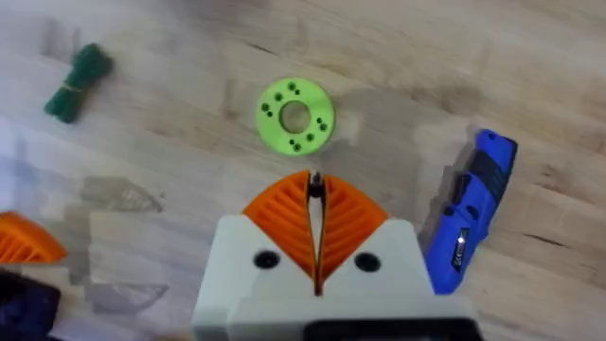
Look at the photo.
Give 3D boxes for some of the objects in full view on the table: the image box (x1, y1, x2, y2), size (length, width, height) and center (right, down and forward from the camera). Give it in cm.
1. blue utility knife: [425, 130, 518, 295]; [18.7, 4.9, 4.3]; [18.6, 4.8, 40.0] cm
2. black plastic part: [469, 151, 509, 204]; [5.3, 2.7, 3.8]; [20.8, 0.3, 39.4] cm
3. lime green ring: [256, 78, 335, 155]; [8.7, 8.6, 2.2]; [-0.9, -6.2, 40.3] cm
4. black plastic part: [451, 174, 472, 205]; [3.3, 1.1, 3.1]; [17.9, 1.9, 40.1] cm
5. green string bundle: [45, 44, 113, 123]; [9.8, 3.4, 1.9]; [-26.6, -10.3, 41.2] cm

